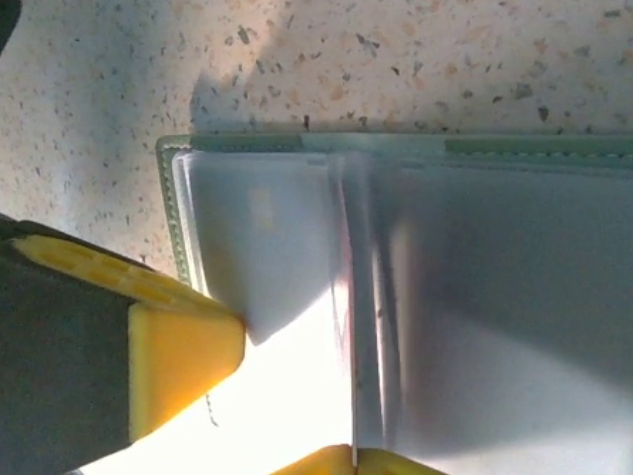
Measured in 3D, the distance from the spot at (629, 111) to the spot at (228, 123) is 11 centimetres.
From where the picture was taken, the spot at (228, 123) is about 16 centimetres away.
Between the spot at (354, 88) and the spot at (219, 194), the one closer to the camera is the spot at (354, 88).
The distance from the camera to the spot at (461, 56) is 11 centimetres.
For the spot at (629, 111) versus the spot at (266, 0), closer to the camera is the spot at (629, 111).
